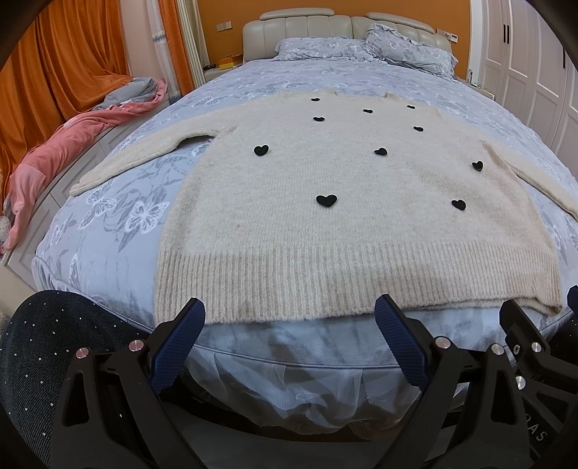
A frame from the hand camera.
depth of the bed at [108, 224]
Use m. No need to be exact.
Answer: 0.25 m
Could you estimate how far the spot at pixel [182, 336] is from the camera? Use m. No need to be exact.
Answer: 0.08 m
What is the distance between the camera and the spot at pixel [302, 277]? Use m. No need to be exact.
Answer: 0.17 m
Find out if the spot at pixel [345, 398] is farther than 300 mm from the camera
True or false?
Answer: false
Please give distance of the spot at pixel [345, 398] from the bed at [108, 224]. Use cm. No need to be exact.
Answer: 36 cm
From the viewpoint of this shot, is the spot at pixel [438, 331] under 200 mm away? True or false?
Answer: true
